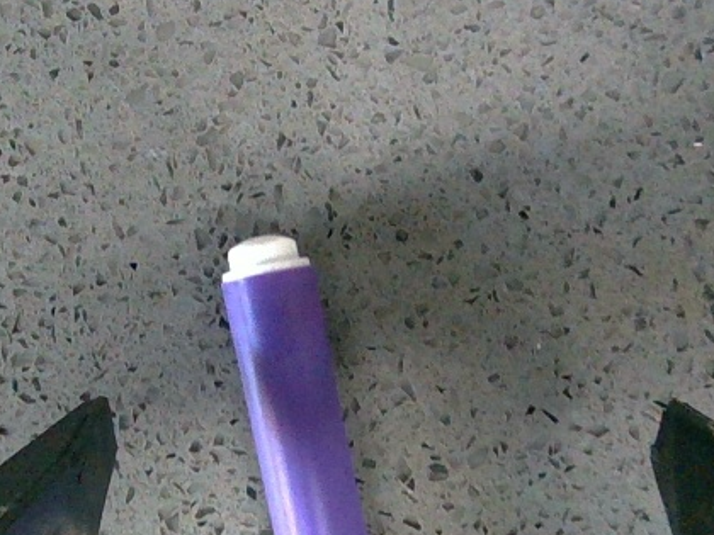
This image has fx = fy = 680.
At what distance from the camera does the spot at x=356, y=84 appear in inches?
4.8 inches.
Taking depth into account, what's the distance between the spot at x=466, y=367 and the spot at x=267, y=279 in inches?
1.5 inches.
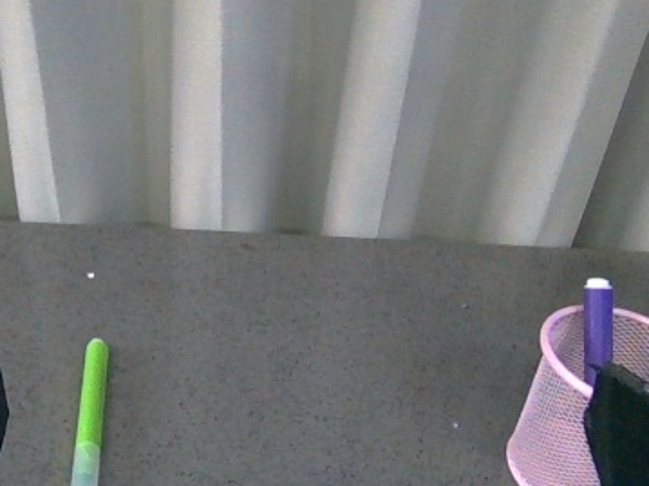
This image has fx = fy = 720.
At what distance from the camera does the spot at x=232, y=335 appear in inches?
21.4 inches.
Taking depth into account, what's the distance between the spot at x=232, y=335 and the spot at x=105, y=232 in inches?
7.3 inches.
